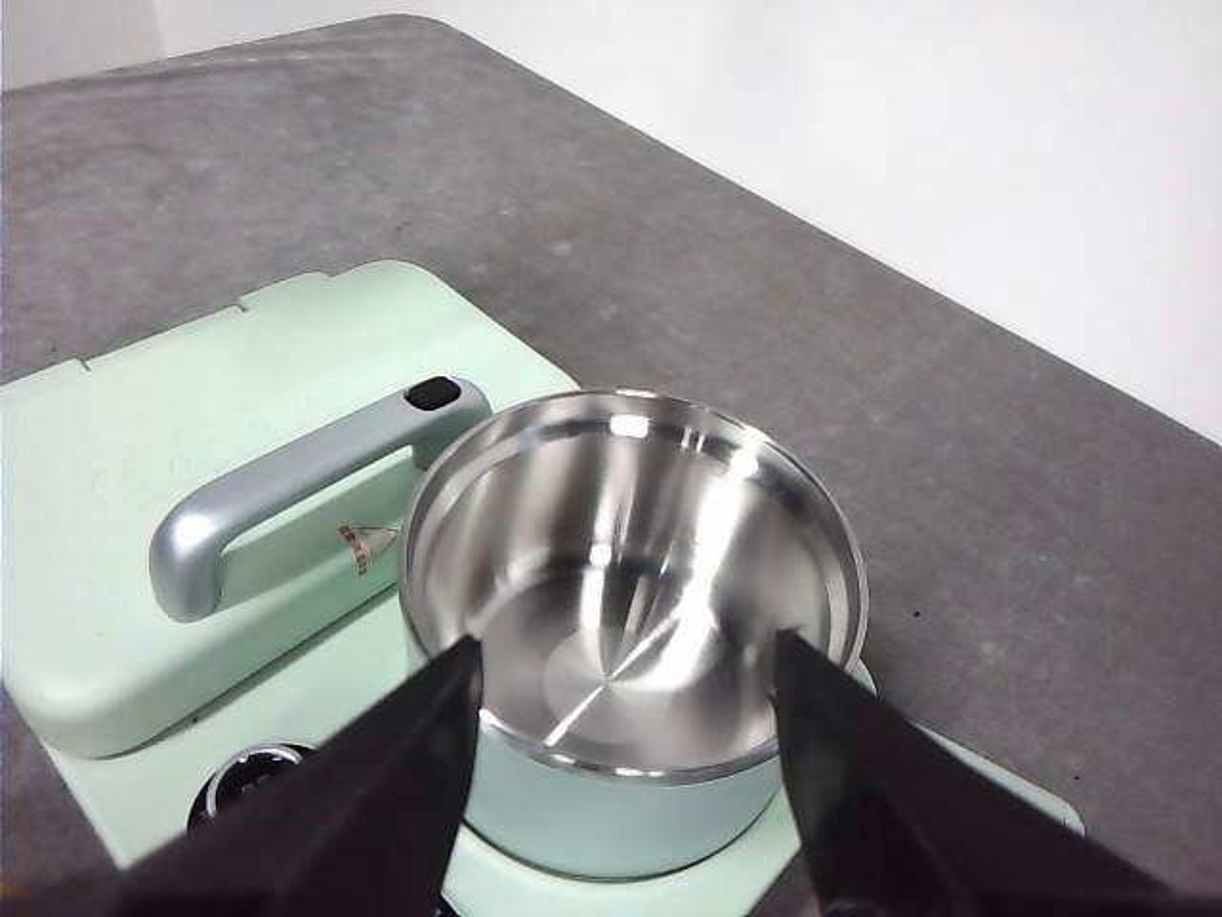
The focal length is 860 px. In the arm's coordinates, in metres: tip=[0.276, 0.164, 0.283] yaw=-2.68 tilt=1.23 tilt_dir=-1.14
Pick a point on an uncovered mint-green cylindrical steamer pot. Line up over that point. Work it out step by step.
Uncovered mint-green cylindrical steamer pot: at (631, 575)
Going straight down, the gripper lands: below the image
Offset right in the image ~ 0.020 m
Offset up in the image ~ 0.170 m
Image right, in the arm's axes = (cos(yaw), sin(yaw)) = (cos(-2.68), sin(-2.68)) = (-0.895, -0.445)
Image up, in the arm's axes = (-sin(yaw), cos(yaw)) = (0.445, -0.895)
Move = offset right * image right + offset up * image up = 0.020 * (-0.895, -0.445) + 0.170 * (0.445, -0.895) = (0.058, -0.161) m
Goal = tip + move = (0.276, 0.164) + (0.058, -0.161) = (0.334, 0.003) m
Distance to move = sqrt(0.058**2 + (-0.161)**2) = 0.171 m
Lined up already (within 0.02 m)? 0.171 >= 0.02, so no
